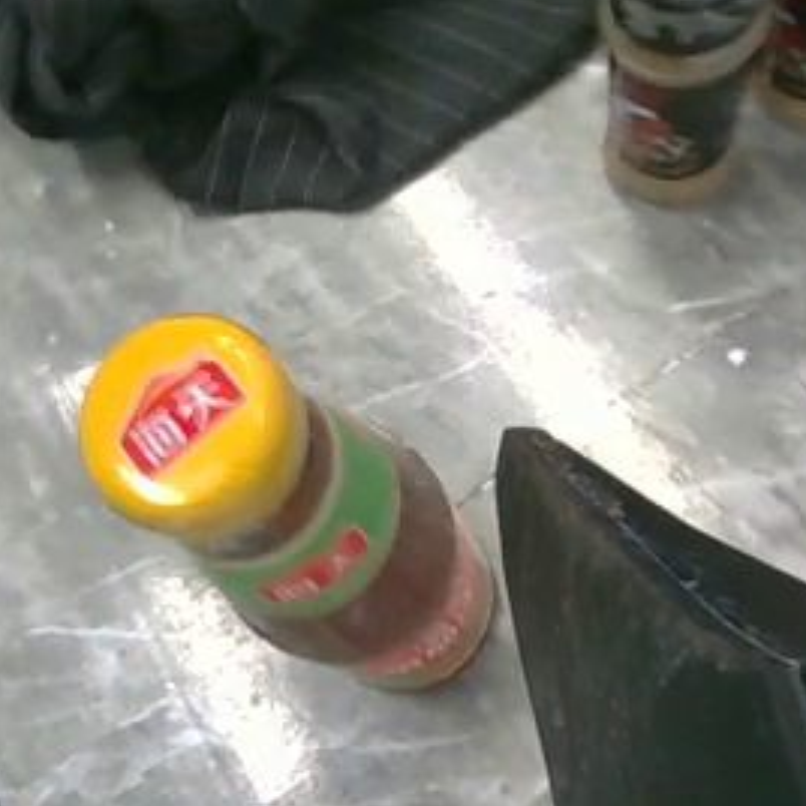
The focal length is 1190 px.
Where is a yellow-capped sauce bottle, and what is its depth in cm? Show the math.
Position in the image: (326, 530)
Edge pixels: (225, 595), (355, 418)
Apparent size = sqrt((355 - 225)**2 + (595 - 418)**2) = 220 px
Real size ~ 3.9 cm
Depth = focal length * real size / apparent size = 1190 * 3.9 / 220 = 21.1 cm
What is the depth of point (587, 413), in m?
0.344
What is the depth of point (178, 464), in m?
0.170
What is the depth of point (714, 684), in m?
0.077
